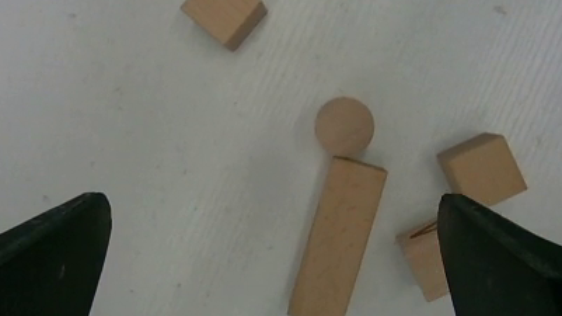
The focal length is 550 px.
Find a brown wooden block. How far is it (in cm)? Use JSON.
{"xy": [352, 188], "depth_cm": 29.3}
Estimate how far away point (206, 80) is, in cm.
31.1
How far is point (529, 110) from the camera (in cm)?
30.3
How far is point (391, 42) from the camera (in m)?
0.306
